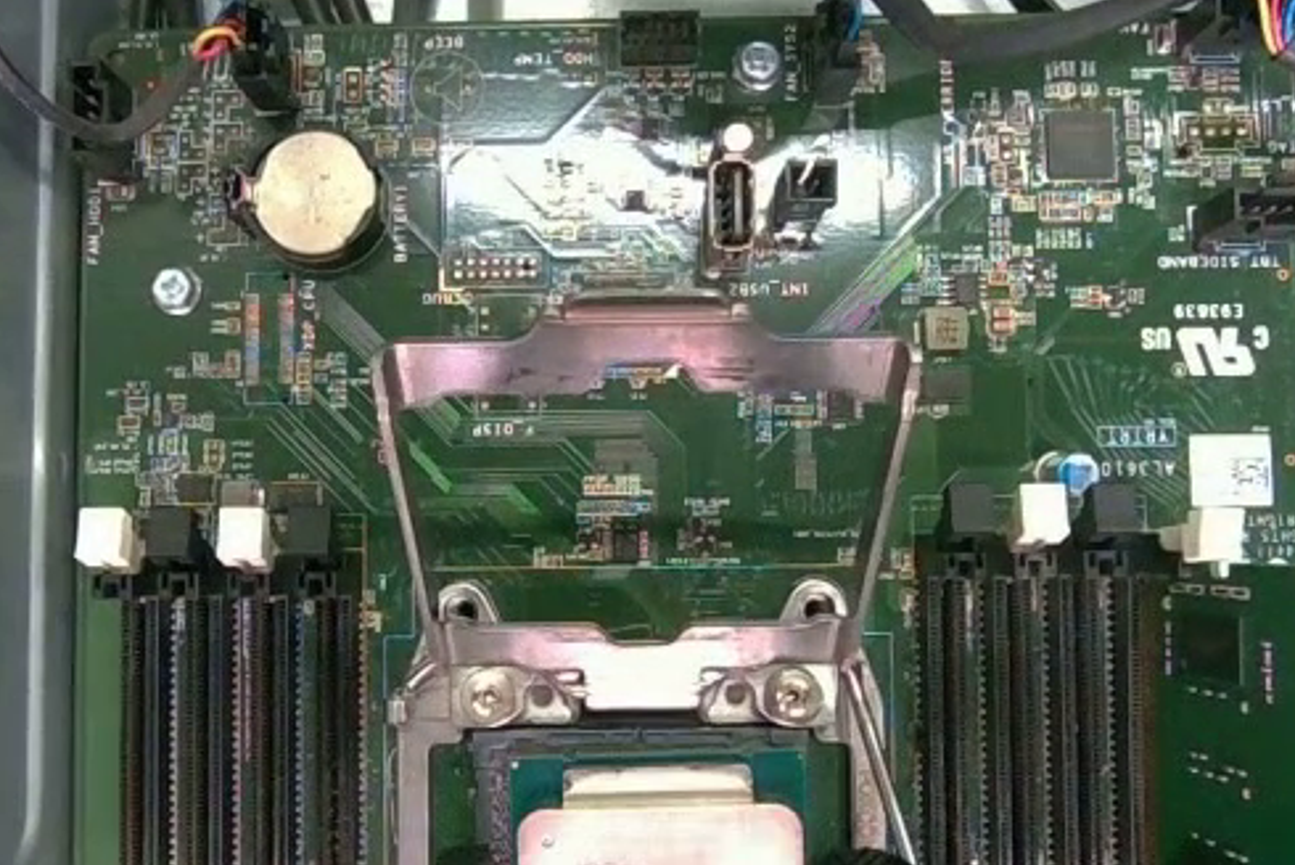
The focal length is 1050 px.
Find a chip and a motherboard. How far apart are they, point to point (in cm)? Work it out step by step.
Chip: pixel (1076, 136), depth ≈ 16.8 cm
Motherboard: pixel (1153, 255), depth ≈ 16.7 cm
Difference across the image ≈ 2.3 cm
Depth difference = 16.8 − 16.7 = 0.1 cm
Distance = √(difference across the image² + depth difference²) = √(2.3² + 0.1²) = 2.3 cm
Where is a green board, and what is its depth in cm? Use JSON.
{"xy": [1018, 197], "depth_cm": 16.8}
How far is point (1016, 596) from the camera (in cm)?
16.1
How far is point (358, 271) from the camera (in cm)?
17.0
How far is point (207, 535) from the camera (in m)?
0.167
